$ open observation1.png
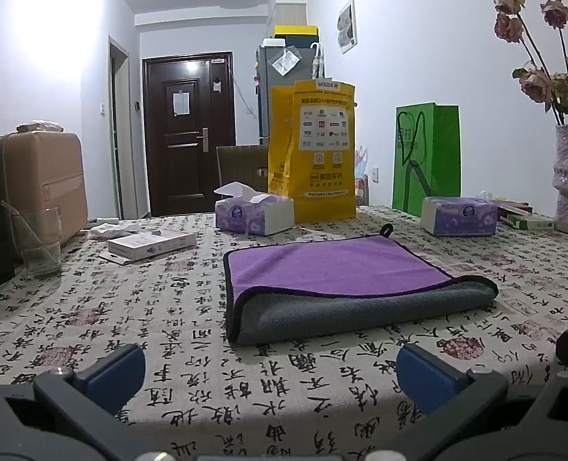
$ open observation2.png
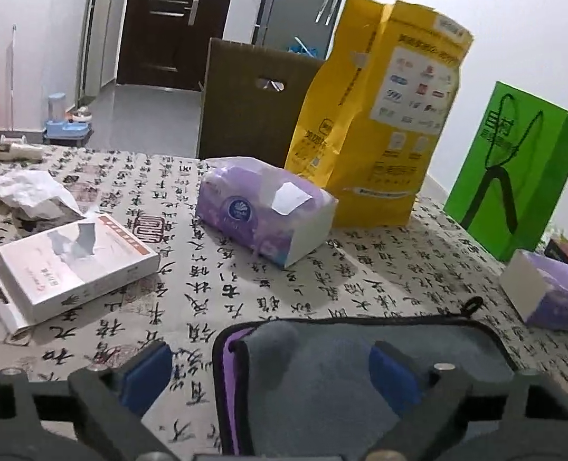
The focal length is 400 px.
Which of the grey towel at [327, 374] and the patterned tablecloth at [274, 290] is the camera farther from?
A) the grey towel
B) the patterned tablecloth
B)
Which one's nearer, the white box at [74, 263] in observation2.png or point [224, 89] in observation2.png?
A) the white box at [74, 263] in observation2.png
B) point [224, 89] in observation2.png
A)
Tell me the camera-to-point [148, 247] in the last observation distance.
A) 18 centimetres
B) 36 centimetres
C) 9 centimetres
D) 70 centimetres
B)
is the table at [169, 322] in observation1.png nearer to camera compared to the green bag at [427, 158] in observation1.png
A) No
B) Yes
B)
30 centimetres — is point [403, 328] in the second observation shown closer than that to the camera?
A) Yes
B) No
B)
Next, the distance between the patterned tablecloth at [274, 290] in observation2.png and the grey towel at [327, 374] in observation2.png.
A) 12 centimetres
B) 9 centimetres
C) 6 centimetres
A)
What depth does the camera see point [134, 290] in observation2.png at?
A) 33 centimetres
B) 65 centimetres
A)
